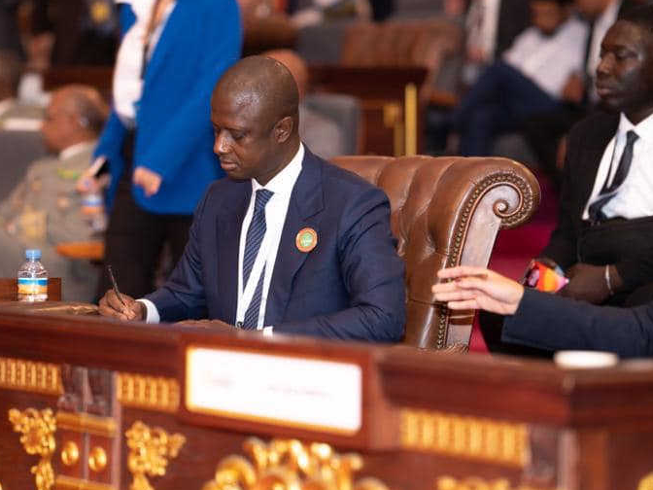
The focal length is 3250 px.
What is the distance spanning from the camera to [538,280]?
25.3ft

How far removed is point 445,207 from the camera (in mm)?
7519

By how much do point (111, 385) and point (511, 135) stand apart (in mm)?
11020

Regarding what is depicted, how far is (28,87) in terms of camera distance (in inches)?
732

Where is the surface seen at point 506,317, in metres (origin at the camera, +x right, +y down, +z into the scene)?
(0.33, 0.13, 6.01)

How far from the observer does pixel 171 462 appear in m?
5.71

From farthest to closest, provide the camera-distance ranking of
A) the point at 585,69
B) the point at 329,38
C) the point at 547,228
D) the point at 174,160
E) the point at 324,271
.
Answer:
1. the point at 329,38
2. the point at 585,69
3. the point at 547,228
4. the point at 174,160
5. the point at 324,271

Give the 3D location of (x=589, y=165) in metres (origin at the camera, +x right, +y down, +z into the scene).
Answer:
(0.70, -0.21, 8.62)

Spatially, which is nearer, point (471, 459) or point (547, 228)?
point (471, 459)

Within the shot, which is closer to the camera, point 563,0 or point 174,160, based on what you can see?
point 174,160

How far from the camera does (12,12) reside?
63.8ft

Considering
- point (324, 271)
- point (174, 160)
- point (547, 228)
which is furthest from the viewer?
point (547, 228)

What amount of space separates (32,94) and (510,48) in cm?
283

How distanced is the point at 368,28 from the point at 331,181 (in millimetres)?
13599

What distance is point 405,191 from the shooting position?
7.81 metres

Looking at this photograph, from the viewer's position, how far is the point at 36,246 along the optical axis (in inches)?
485

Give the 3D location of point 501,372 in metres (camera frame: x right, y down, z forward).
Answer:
(0.24, 0.18, 4.51)

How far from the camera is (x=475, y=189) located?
7481 mm

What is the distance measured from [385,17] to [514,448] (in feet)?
64.2

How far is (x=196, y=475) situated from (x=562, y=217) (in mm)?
3338

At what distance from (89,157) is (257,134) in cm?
585

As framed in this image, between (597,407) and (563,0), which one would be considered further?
(563,0)

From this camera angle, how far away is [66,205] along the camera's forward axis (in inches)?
487
